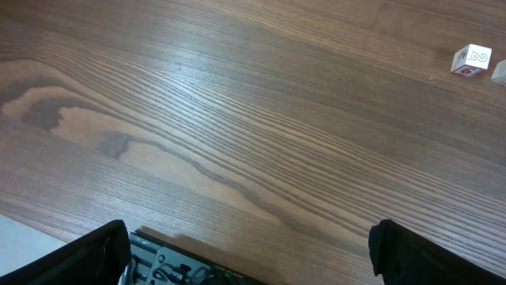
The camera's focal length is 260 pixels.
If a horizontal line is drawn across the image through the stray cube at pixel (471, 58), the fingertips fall below it.
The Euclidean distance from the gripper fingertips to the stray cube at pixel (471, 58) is 0.413 m.
